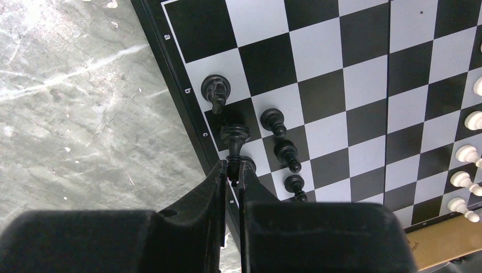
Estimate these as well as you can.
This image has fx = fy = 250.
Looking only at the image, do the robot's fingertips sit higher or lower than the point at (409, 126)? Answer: In the image, the robot's fingertips appear lower than the point at (409, 126).
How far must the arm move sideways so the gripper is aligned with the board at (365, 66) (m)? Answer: Should be 0.085 meters to the right.
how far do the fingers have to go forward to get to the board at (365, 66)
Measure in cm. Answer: 5.8 centimeters from the fingertips.
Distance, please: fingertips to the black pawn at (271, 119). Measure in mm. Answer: Something like 38 millimeters.
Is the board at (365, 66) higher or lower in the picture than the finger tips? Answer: The board at (365, 66) is higher in the picture.
